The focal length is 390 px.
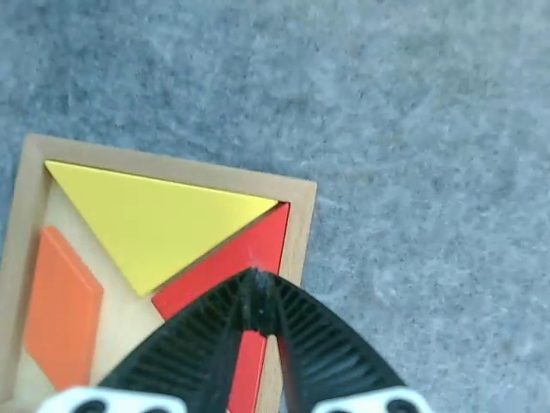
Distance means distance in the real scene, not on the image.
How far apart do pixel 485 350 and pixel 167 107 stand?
0.584 feet

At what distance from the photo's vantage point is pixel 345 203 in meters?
0.17

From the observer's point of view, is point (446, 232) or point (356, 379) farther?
point (446, 232)

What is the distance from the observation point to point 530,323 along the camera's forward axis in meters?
0.17

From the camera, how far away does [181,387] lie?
0.265 feet

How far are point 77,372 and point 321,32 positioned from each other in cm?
18.3

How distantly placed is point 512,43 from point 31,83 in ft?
0.71

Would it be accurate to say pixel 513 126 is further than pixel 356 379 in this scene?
Yes

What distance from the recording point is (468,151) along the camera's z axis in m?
0.18

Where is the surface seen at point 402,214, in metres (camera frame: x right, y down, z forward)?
(0.059, 0.006, 0.175)

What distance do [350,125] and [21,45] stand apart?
5.95 inches

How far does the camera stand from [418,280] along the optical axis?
17.5 centimetres

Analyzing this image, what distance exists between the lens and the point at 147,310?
17.0 cm

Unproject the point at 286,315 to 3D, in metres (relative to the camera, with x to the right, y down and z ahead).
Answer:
(0.004, 0.030, 0.103)

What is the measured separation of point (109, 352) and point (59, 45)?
0.14 meters

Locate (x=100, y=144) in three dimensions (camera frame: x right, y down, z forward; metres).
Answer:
(-0.074, -0.025, 0.170)

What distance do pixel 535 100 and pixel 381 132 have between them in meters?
0.07

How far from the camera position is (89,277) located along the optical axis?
17.0 cm

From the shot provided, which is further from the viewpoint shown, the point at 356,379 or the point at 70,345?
the point at 70,345

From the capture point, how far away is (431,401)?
0.570 ft

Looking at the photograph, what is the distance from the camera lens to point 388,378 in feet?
0.27
